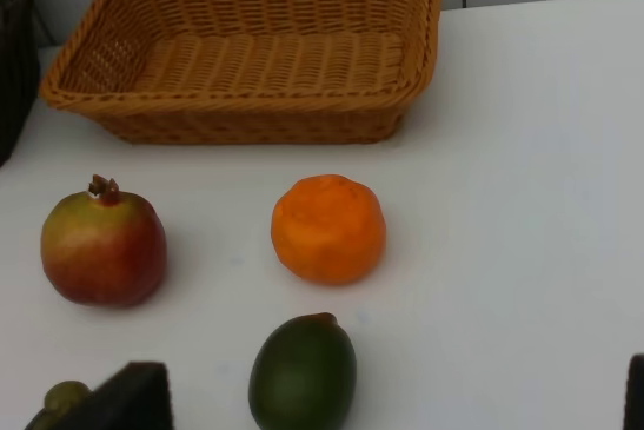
Question: Ranked by vertical place in the image, with rank 1 nearest the top edge, which of the pomegranate or the mangosteen has the higher-numbered rank?
Answer: the mangosteen

Question: Is the pomegranate more or less of a hazard to an arm working on the left side of the view than to one on the right?
Answer: more

